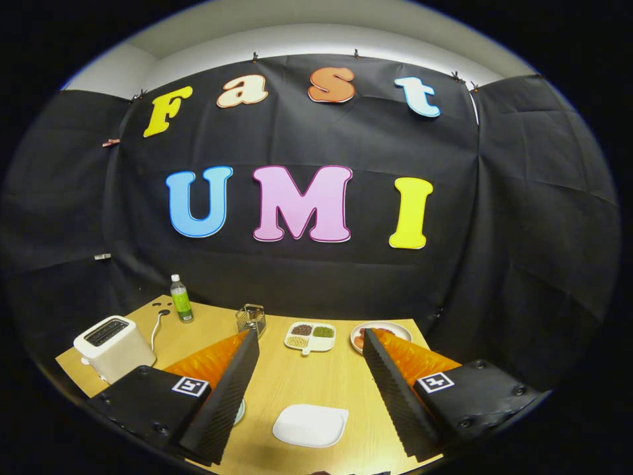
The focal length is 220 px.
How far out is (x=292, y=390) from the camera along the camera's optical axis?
40.3cm

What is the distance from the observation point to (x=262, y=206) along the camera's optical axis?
2.613ft

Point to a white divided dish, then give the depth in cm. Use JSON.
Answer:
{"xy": [310, 336], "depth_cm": 63.5}

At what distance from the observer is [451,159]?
2.442 feet

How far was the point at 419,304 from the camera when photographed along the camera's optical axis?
858mm

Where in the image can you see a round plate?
[399,331]

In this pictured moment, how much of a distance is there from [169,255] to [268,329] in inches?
24.21

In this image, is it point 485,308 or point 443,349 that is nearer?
point 485,308

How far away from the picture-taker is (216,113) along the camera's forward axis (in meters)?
0.739

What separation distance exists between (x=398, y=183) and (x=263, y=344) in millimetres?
815

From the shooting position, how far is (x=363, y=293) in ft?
2.777

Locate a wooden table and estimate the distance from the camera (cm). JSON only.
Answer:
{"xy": [287, 379], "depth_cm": 44.4}

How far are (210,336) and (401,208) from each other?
2.898 feet

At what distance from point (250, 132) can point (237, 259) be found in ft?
1.978

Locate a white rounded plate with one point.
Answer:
[310, 425]

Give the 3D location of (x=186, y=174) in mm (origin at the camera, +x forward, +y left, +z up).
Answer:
(784, 564, 322)

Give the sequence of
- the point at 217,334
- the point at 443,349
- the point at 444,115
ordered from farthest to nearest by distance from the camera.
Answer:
the point at 443,349 > the point at 444,115 > the point at 217,334

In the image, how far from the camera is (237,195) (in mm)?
796

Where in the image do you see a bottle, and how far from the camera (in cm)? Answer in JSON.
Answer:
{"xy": [181, 300], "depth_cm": 64.7}

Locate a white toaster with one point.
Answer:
[113, 347]

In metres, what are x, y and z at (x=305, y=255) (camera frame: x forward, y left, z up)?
(0.826, 0.042, -0.080)

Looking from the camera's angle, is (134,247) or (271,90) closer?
(271,90)

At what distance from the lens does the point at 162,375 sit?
0.191 feet
